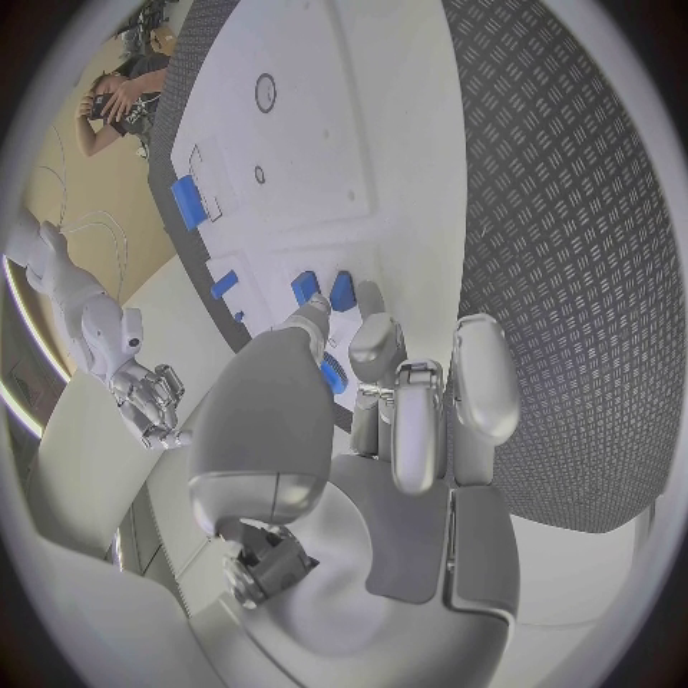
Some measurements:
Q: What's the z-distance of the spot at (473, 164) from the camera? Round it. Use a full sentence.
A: The camera sees the spot at (473, 164) at a depth of 7cm.
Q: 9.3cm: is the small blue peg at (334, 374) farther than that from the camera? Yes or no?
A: yes
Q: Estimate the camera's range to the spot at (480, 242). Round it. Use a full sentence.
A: The spot at (480, 242) has a depth from the camera of 9cm.
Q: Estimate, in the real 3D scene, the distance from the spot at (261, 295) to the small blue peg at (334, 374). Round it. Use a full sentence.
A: The vector from the spot at (261, 295) to the small blue peg at (334, 374) has a length of 13cm.
